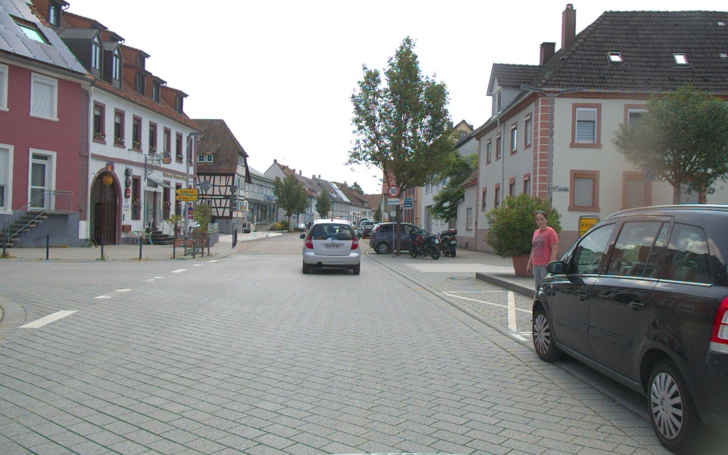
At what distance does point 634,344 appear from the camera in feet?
15.6

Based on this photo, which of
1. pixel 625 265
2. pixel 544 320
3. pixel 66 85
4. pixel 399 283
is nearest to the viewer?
pixel 625 265

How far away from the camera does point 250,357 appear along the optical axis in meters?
7.00

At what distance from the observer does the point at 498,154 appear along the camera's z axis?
34858 millimetres

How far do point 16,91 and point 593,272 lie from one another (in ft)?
91.2

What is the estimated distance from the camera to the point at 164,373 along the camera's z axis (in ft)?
20.8

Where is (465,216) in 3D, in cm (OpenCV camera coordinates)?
(710, -75, 4314)

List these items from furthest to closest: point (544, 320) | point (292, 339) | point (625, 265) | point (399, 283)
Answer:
point (399, 283) > point (292, 339) > point (544, 320) > point (625, 265)

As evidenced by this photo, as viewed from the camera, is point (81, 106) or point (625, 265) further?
point (81, 106)

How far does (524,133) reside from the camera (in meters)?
29.6

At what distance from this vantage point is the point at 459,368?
21.3 feet

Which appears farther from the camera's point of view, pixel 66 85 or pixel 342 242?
pixel 66 85

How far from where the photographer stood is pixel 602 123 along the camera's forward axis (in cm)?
2711

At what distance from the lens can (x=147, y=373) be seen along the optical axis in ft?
20.3

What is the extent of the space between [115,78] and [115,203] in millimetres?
6595

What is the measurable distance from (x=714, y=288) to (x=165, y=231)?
40.6 m

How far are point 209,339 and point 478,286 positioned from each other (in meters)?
8.15

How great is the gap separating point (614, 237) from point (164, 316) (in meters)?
7.11

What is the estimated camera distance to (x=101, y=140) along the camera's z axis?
3233cm

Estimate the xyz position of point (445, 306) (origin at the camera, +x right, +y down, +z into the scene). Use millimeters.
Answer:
(1495, 1378, 11336)

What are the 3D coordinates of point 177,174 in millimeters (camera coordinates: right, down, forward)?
(-12893, -3471, 43303)

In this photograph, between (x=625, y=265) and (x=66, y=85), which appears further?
(x=66, y=85)

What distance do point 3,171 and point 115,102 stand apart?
27.9 ft
